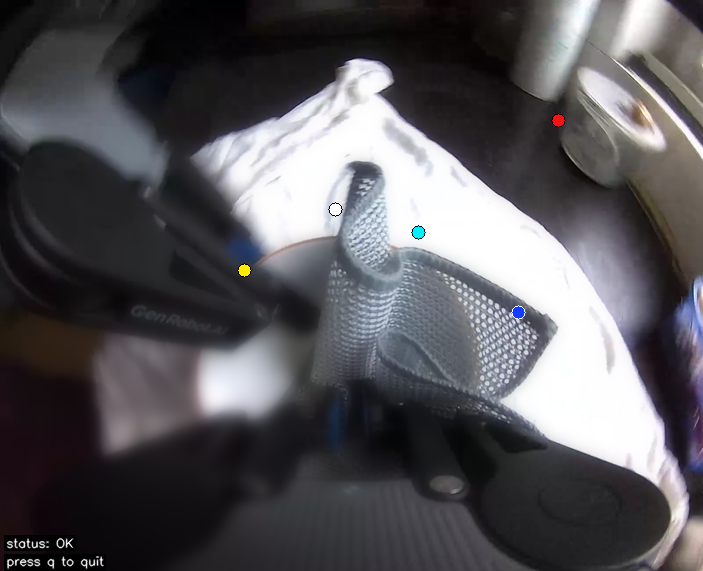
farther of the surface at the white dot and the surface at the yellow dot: The surface at the white dot.
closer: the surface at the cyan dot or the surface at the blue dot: The surface at the blue dot.
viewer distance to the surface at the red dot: 11 in.
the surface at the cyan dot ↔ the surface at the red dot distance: 10 in.
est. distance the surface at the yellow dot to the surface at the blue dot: 4 in.
